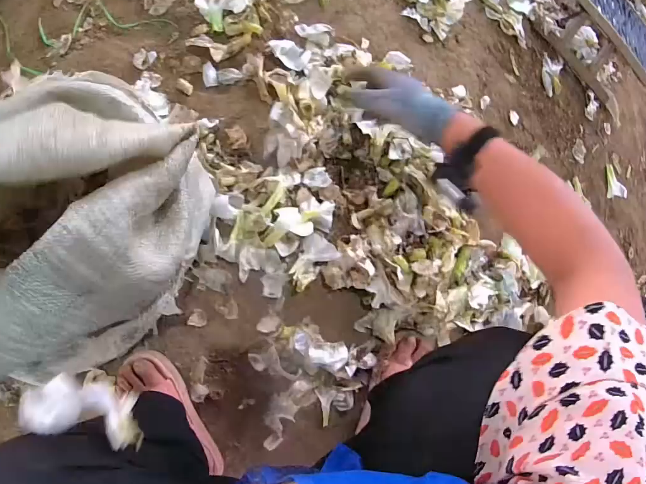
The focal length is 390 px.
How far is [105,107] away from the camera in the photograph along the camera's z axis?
0.372 metres

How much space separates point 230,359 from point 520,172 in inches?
19.49

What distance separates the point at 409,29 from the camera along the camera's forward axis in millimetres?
666

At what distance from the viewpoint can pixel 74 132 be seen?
0.278m

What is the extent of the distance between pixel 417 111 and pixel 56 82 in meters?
0.416

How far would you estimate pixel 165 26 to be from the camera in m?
0.573

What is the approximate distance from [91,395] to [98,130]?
9.03 inches

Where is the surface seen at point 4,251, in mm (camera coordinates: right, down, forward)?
(-372, 10, 345)

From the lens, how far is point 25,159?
251 mm

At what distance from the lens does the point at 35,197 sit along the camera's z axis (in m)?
0.380

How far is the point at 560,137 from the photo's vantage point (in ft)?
2.481

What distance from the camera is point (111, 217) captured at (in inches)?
12.31

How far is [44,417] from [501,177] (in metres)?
0.440

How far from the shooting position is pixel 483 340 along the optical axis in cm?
32.3

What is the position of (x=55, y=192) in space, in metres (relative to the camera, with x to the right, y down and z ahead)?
(-0.331, -0.064, 0.399)

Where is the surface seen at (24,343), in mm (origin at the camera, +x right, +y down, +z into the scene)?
(-278, 96, 278)
